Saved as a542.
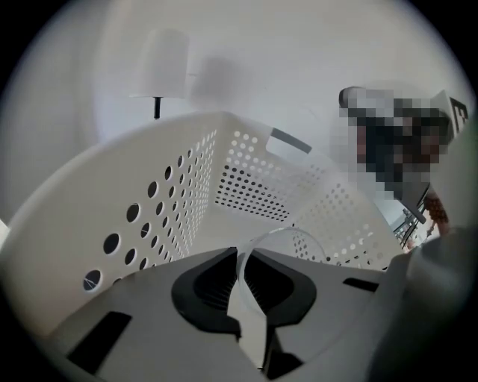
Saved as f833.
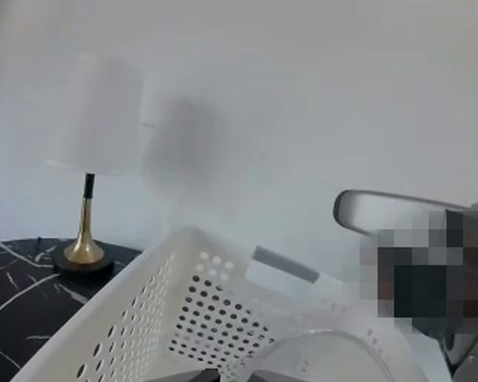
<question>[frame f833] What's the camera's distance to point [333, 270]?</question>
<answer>482 millimeters</answer>
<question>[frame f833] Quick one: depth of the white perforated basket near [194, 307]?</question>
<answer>252 millimeters</answer>
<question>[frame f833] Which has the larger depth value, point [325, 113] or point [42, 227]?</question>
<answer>point [42, 227]</answer>
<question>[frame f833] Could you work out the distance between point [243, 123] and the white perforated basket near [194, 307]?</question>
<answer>359 millimeters</answer>
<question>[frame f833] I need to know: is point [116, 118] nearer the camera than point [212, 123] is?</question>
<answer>yes</answer>
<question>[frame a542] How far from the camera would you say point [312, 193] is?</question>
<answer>222 millimeters</answer>
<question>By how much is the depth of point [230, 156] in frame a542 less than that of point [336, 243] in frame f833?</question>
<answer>270 millimeters</answer>
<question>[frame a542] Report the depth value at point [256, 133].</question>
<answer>171 millimeters</answer>
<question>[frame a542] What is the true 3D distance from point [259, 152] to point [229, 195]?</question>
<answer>117 millimeters</answer>
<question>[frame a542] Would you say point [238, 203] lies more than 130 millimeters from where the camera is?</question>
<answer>yes</answer>
